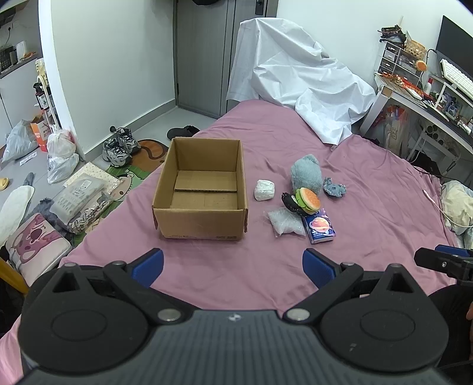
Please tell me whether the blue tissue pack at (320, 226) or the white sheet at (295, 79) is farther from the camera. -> the white sheet
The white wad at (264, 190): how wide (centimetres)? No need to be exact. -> around 4 cm
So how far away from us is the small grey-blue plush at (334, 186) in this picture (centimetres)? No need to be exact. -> around 48 cm
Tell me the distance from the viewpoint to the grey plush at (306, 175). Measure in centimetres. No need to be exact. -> around 44 cm
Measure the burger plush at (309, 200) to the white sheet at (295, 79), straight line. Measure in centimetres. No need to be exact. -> around 67 cm
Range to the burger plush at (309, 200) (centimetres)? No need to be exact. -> around 40 cm
